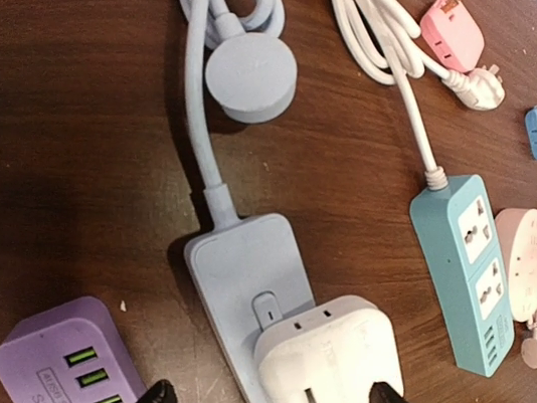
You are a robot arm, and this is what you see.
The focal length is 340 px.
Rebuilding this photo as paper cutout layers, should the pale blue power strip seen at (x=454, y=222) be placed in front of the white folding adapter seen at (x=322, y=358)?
no
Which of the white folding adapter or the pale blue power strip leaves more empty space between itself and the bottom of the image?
the pale blue power strip
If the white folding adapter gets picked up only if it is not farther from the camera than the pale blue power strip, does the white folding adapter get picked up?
yes
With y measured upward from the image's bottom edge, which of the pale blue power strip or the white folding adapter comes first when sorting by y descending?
the pale blue power strip
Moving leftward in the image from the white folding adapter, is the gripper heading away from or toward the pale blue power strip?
away from
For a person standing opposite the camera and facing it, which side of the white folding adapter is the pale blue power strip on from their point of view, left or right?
left
